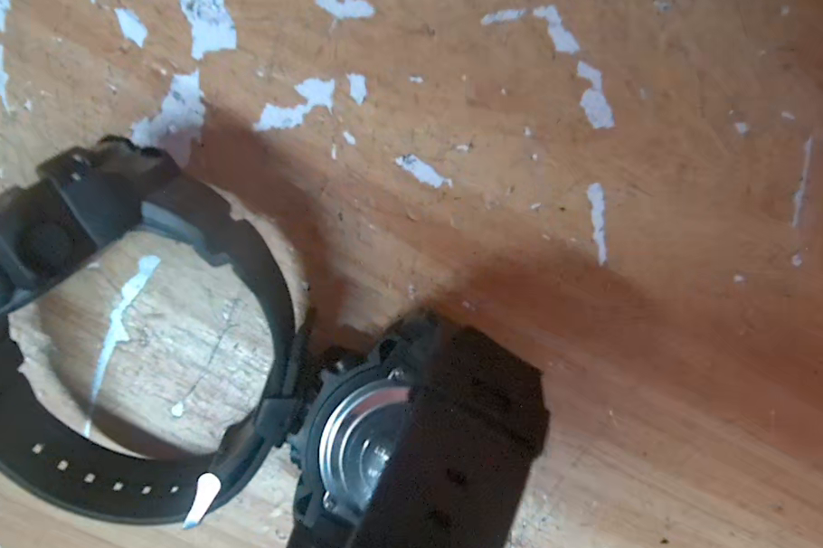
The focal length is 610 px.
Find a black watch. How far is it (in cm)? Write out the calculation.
Pixel: (110, 190)
Edges: (12, 191), (215, 507)
Apparent size = sqrt((215 - 12)**2 + (507 - 191)**2) = 376 px
True size ~ 7.5 cm
Depth = focal length * true size / apparent size = 610 * 7.5 / 376 = 12.2 cm
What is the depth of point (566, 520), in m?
0.17
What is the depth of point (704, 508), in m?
0.16
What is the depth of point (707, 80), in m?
0.15
